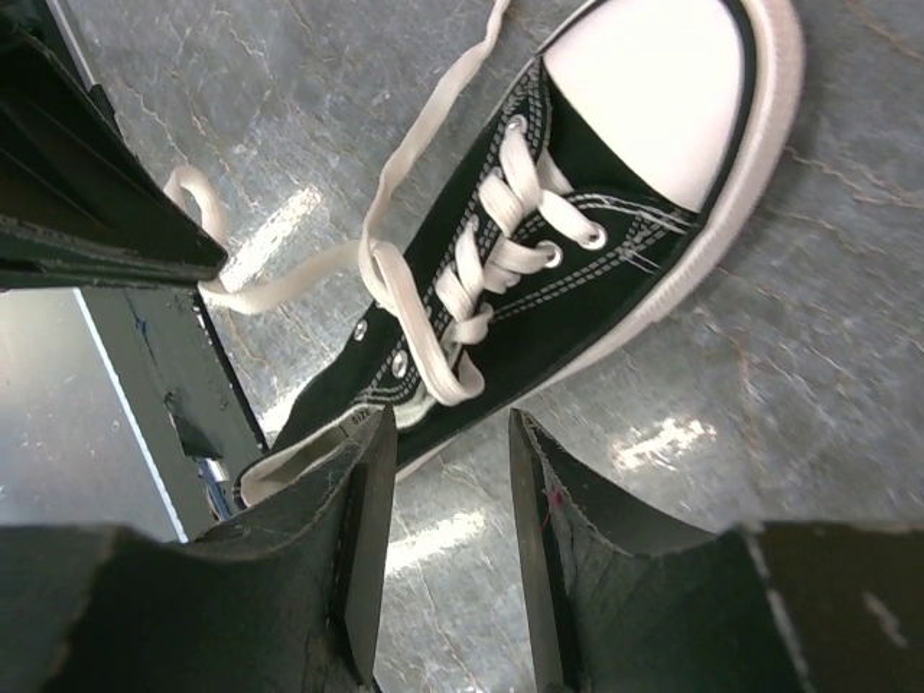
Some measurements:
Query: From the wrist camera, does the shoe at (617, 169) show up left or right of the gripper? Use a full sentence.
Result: Horizontally, the shoe at (617, 169) is offset from the gripper to the right.
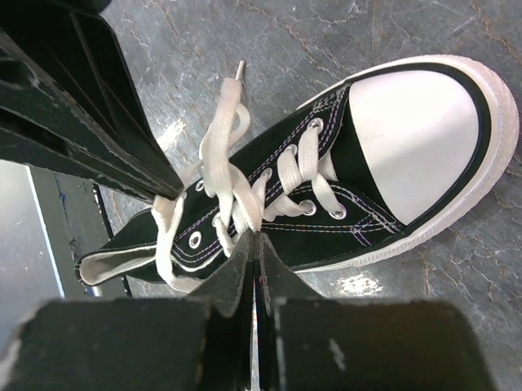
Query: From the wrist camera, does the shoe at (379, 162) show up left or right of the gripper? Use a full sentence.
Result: Horizontally, the shoe at (379, 162) is offset from the gripper to the right.
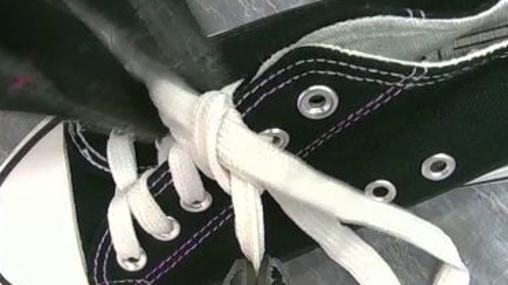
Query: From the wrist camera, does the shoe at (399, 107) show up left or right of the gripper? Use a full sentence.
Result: Horizontally, the shoe at (399, 107) is offset from the gripper to the right.
